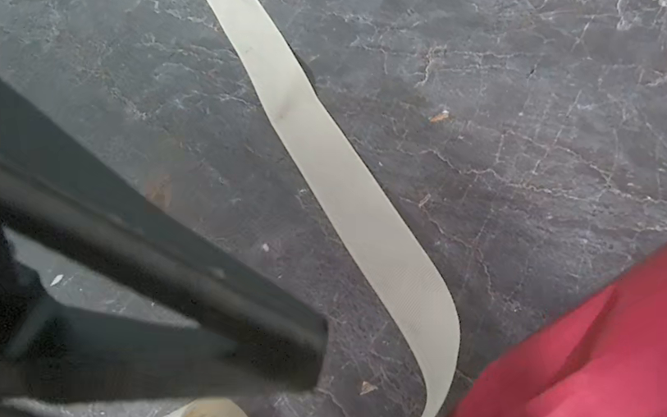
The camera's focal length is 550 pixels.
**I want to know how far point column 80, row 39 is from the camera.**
0.486 meters

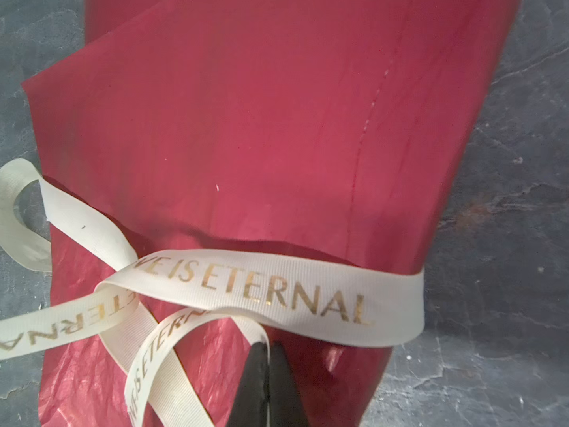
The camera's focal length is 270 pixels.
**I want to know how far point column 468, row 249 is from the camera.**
0.140 meters

